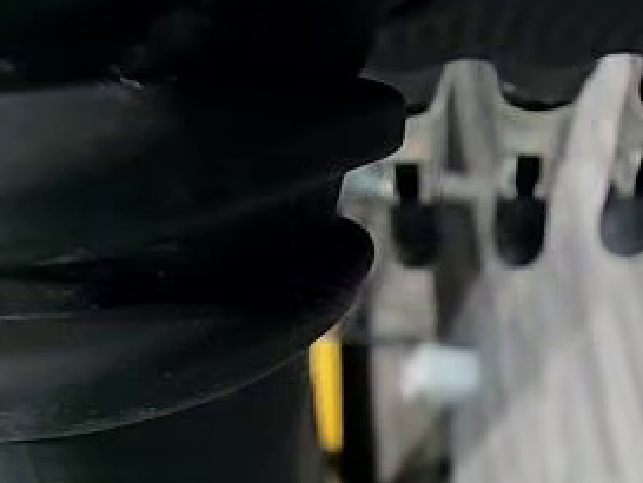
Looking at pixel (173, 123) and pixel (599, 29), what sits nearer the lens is pixel (173, 123).
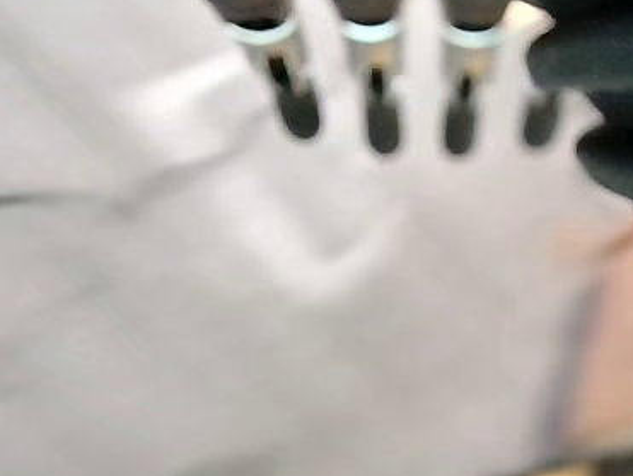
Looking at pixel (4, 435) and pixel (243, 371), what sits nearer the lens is pixel (4, 435).
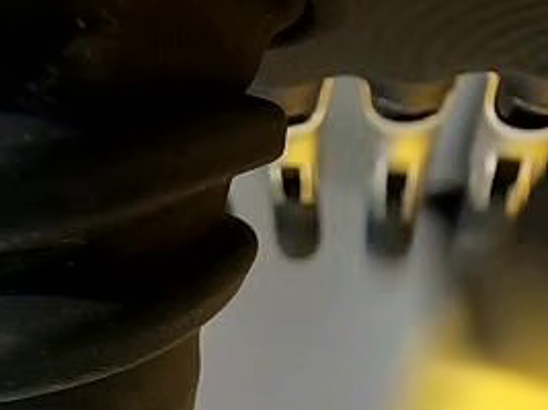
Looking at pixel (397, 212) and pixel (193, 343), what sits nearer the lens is pixel (193, 343).
